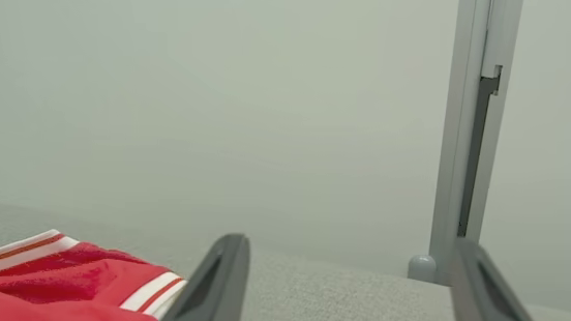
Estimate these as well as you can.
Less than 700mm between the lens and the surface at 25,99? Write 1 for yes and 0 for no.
0

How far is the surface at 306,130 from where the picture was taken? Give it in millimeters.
~699mm.

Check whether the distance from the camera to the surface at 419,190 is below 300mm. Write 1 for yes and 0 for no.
0

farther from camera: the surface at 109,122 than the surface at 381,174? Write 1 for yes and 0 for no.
1

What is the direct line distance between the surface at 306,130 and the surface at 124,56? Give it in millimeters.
~301mm.

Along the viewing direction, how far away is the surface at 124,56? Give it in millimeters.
~798mm.

